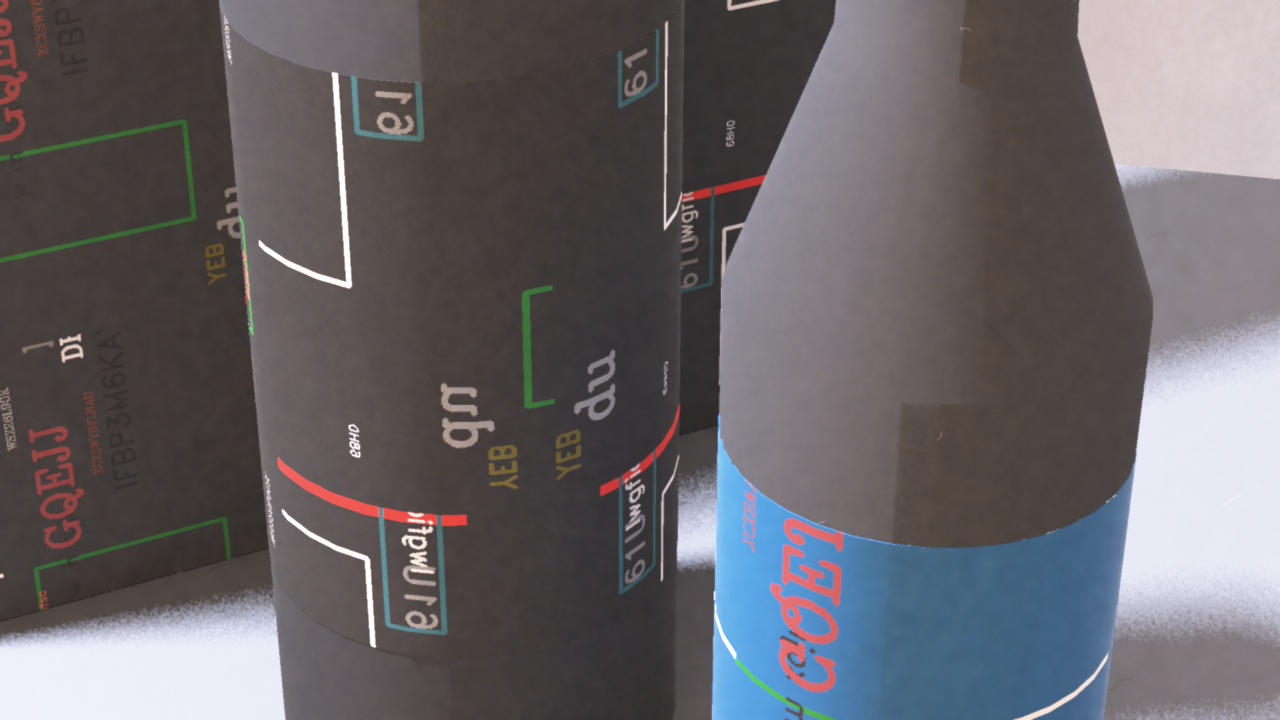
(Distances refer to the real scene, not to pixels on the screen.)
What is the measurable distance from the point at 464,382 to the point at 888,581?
9.5cm

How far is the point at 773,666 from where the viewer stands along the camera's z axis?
1.192 ft

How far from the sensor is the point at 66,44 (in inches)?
18.13

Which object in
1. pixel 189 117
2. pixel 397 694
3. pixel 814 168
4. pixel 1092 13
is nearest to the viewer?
pixel 814 168

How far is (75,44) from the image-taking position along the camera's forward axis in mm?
461

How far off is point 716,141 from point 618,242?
132 mm

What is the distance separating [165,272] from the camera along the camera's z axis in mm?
492

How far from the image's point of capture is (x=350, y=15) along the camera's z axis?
380 mm

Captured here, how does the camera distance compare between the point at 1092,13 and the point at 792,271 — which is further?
the point at 1092,13

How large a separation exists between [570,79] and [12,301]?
145mm

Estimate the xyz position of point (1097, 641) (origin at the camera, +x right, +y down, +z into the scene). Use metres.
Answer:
(0.066, 0.041, 0.364)

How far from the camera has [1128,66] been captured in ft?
2.934

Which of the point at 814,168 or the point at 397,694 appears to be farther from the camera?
the point at 397,694

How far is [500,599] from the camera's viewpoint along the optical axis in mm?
434

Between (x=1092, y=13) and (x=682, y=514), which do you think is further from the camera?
(x=1092, y=13)

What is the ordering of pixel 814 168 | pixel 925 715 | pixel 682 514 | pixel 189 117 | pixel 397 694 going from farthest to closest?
pixel 682 514, pixel 189 117, pixel 397 694, pixel 925 715, pixel 814 168

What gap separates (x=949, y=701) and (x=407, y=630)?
0.119 meters

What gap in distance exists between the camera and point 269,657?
1.656 ft

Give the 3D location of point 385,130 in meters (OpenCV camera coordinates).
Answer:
(-0.039, -0.035, 0.388)

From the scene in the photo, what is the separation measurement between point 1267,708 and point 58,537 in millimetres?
242

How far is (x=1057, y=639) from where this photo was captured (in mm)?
355

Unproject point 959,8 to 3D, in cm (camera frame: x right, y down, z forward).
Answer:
(4.0, -4.4, 31.5)

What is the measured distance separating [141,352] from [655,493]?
116mm
